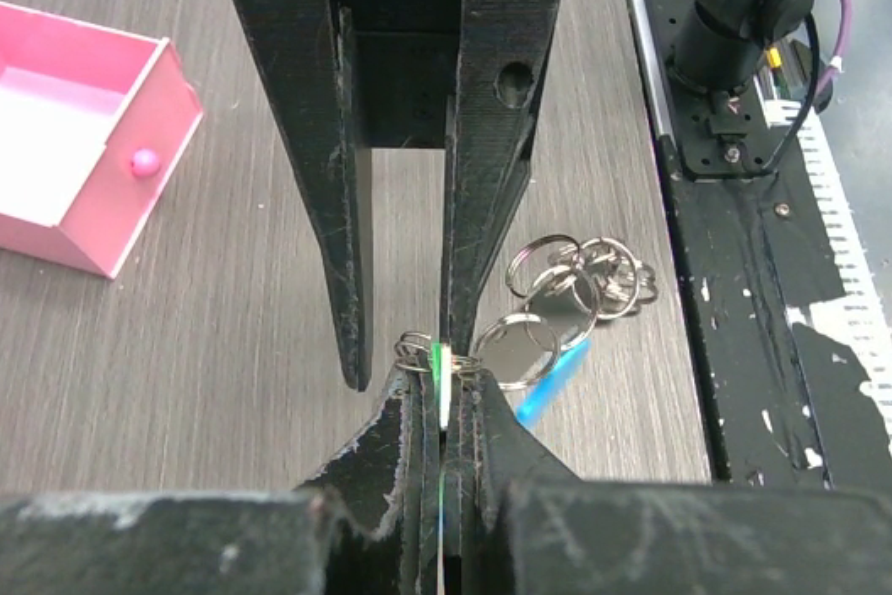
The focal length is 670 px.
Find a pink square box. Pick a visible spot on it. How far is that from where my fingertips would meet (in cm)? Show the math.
Where the fingertips would meet: at (446, 382), depth ≈ 14.9 cm
Pink square box: at (59, 120), depth ≈ 49.2 cm
Forward = object depth − fingertip depth = 49.2 − 14.9 = 34.3 cm
Right of the fingertips ≈ -29.7 cm
Down from the fingertips ≈ -15.3 cm
Distance = √(forward² + right² + down²) = √(34.3² + (-29.7)² + (-15.3)²) = 47.9 cm
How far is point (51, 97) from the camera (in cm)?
50.0
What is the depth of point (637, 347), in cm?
43.6
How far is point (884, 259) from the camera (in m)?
0.47
